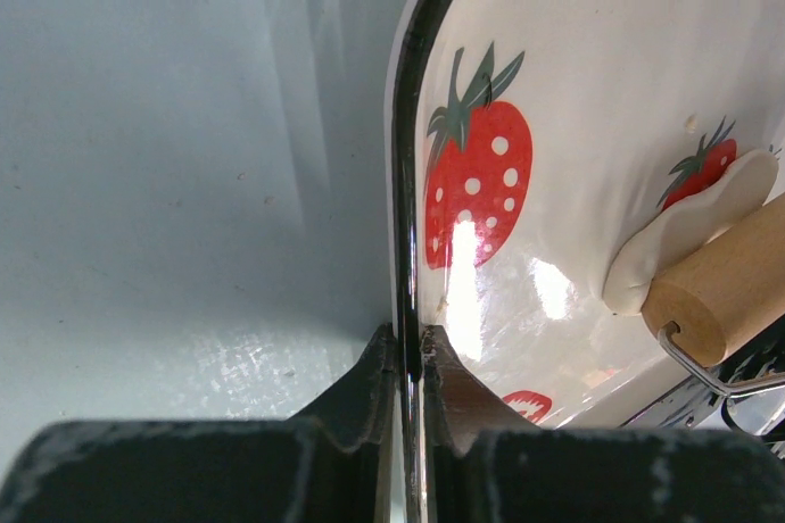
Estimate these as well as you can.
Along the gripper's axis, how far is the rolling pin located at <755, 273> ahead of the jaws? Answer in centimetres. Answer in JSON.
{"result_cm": 3.9}
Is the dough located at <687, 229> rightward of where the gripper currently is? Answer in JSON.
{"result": true}
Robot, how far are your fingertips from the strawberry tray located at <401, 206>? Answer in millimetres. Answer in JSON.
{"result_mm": 52}
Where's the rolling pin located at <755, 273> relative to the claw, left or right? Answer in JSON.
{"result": "right"}
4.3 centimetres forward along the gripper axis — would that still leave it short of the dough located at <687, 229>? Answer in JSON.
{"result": true}
